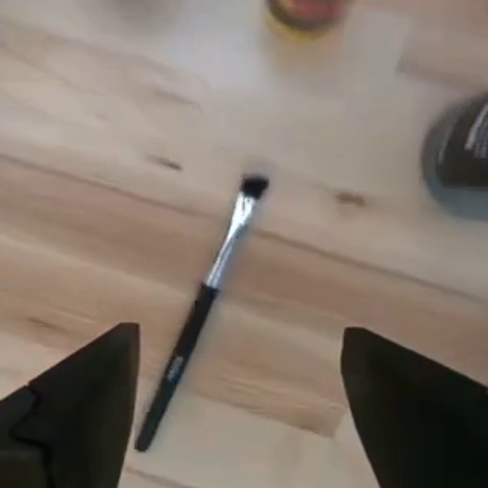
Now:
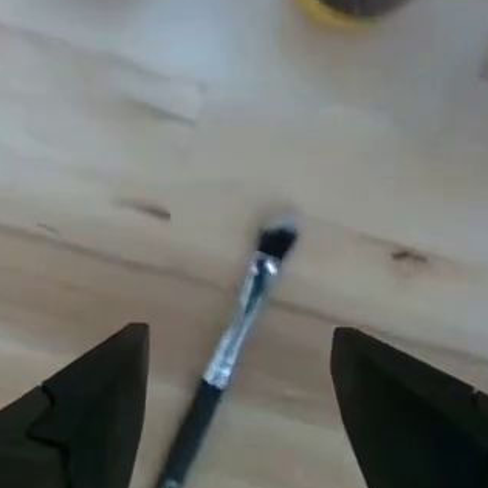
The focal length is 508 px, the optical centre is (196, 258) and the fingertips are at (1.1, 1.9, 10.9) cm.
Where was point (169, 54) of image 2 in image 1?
[184, 60]
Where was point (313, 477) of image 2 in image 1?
[291, 365]
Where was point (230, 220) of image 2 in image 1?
[223, 171]
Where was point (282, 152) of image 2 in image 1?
[259, 125]
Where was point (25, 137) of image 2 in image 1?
[86, 114]
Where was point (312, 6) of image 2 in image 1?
[277, 26]
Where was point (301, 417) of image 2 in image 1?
[274, 316]
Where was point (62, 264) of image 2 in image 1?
[110, 201]
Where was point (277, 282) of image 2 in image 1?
[256, 216]
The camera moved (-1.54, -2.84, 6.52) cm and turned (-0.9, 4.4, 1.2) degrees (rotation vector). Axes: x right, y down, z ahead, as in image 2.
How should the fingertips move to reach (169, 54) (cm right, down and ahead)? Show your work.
Match in image 1: (184, 60)
Lens distortion: small
Without the rotation = (184, 60) rotated by (0.9, -4.4, -1.2) degrees = (140, 50)
Disparity in x = 140 − 169 = -29 px
Pixels from centre = 140 − 196 = -56 px
Depth = (focal length × move right − pixels from centre × move ahead) / disparity = (508 × (-1.54) − (-56) × 6.52) / (-29) = (-782.32 − (-365.12)) / (-29) = -417.2 / (-29) = 14.4 cm
Right of the camera = (x − centre x) × depth / focal length = (169 − 196) × 14.4 / 508 = -0.8 cm
Down from the camera = (y − centre y) × depth / focal length = (54 − 258) × 14.4 / 508 = -5.8 cm
Offset = (right, down, depth) − fingertips = (-0.8, -5.8, 14.4) − (1.1, 1.9, 10.9) = (-1.9, -7.7, 3.5) cm
Between the fingers? no
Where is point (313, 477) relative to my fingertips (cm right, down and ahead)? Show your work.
Match in image 1: (291, 365)
Lens distortion: small
Without the rotation = (291, 365) rotated by (0.9, -4.4, -1.2) degrees = (253, 354)
Disparity in y = 354 − 477 = -123 px
Pixels from centre = 354 − 258 = 96 px
Depth = (focal length × move down − pixels from centre × move ahead) / disparity = (508 × (-2.84) − 96 × 6.52) / (-123) = (-1442.72 − 625.92) / (-123) = -2068.64 / (-123) = 16.8 cm
Right of the camera = (x − centre x) × depth / focal length = (313 − 196) × 16.8 / 508 = 3.9 cm
Down from the camera = (y − centre y) × depth / focal length = (477 − 258) × 16.8 / 508 = 7.2 cm
Offset = (right, down, depth) − fingertips = (3.9, 7.2, 16.8) − (1.1, 1.9, 10.9) = (2.8, 5.3, 5.9) cm
Between the fingers? no
